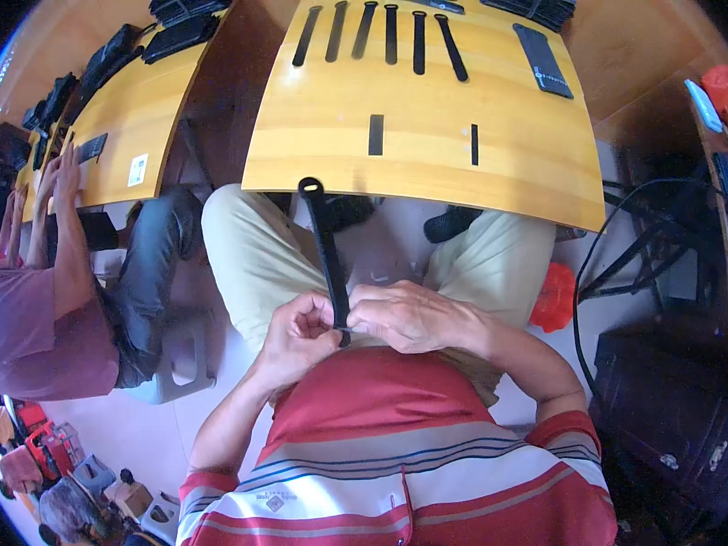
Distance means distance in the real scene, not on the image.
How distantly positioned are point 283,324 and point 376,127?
293mm

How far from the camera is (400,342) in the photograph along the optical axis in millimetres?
296

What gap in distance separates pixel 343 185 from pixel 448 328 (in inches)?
8.81

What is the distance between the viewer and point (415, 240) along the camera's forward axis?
872 mm

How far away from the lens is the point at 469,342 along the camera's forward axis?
301 millimetres

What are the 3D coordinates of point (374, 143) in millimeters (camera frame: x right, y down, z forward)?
(14, -180, 362)

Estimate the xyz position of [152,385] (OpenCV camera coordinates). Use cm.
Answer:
(-59.3, 31.1, 56.9)

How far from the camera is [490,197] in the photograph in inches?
14.23

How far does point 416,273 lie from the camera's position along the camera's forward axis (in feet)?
2.88

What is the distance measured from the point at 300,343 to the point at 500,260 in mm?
316

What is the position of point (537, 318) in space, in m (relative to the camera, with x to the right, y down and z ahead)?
(0.623, 0.161, 0.858)

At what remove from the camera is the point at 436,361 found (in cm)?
36.4

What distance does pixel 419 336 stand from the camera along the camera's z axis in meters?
0.29

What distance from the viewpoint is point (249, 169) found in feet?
1.20

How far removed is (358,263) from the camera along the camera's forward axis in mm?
863
